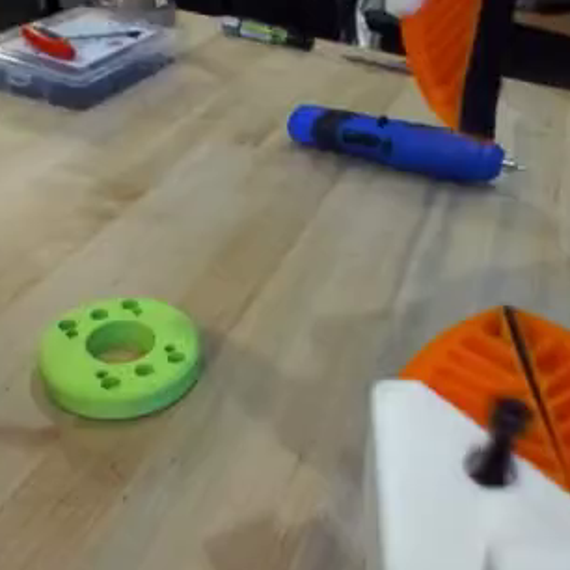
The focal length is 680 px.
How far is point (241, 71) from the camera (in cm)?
81.1
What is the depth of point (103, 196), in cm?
54.7
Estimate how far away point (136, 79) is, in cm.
74.7
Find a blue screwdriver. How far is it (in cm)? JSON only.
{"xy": [423, 149], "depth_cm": 61.4}
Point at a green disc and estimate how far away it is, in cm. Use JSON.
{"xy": [120, 345], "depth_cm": 40.4}
